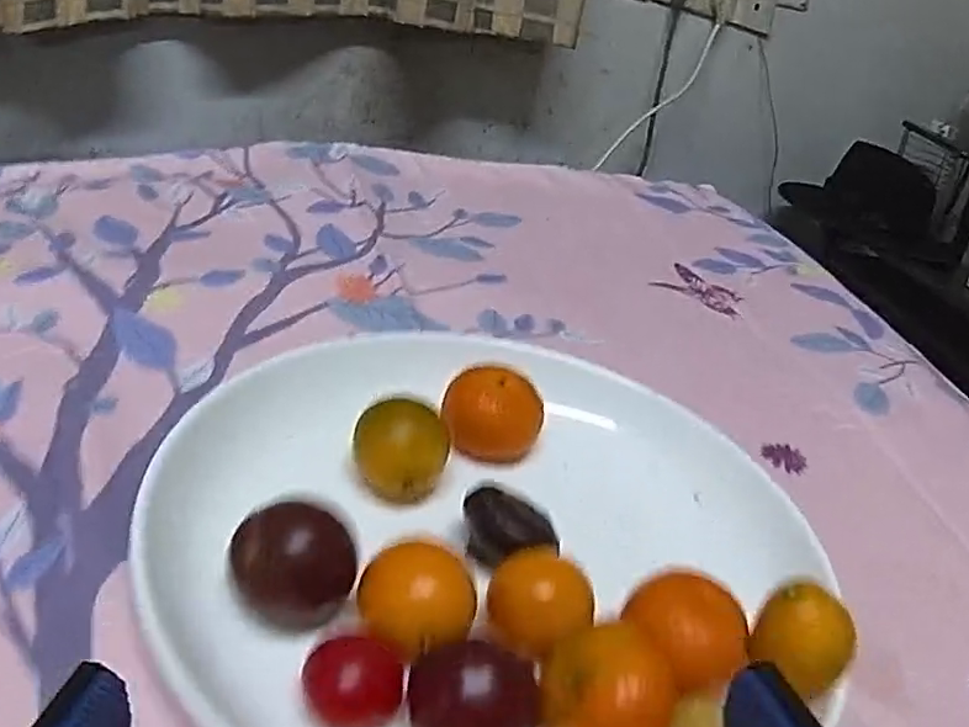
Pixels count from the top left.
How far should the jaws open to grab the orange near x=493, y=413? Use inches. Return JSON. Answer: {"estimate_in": 1.7}
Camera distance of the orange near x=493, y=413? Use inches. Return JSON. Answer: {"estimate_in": 12.5}
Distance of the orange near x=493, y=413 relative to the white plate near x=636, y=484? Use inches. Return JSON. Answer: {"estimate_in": 2.9}
